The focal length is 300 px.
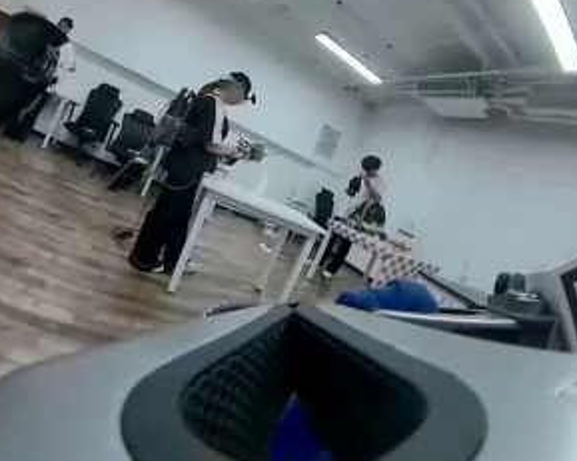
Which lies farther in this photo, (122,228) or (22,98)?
(122,228)

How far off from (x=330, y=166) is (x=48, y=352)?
17.862ft

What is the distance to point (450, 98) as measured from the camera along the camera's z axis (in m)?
3.567

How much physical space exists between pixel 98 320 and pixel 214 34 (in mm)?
4357

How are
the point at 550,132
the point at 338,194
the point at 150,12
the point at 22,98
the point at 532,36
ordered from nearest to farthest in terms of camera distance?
the point at 22,98, the point at 532,36, the point at 550,132, the point at 150,12, the point at 338,194

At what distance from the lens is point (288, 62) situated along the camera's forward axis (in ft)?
15.294

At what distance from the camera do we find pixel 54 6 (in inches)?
109.73

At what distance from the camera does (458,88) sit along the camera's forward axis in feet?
11.241

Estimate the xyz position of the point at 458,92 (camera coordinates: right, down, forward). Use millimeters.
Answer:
(2303, -1750, 3410)

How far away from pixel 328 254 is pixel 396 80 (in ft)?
9.200

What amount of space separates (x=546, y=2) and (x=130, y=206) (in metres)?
4.201

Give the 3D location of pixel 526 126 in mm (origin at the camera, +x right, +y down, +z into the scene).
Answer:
(3197, -1226, 3233)

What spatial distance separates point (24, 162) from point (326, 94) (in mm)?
4833

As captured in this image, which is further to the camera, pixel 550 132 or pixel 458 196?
pixel 458 196

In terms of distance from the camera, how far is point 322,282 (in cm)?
380.0

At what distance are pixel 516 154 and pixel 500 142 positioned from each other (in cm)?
30.9

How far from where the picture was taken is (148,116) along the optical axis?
391.0cm

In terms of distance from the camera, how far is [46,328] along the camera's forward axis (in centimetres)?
110.2

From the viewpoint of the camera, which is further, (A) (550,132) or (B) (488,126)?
(B) (488,126)

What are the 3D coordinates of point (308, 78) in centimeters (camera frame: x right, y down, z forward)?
(36.5, -271.6, 493.5)

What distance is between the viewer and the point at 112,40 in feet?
11.110

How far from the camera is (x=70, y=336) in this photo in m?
1.158

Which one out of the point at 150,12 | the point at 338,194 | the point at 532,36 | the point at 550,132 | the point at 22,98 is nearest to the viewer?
the point at 22,98
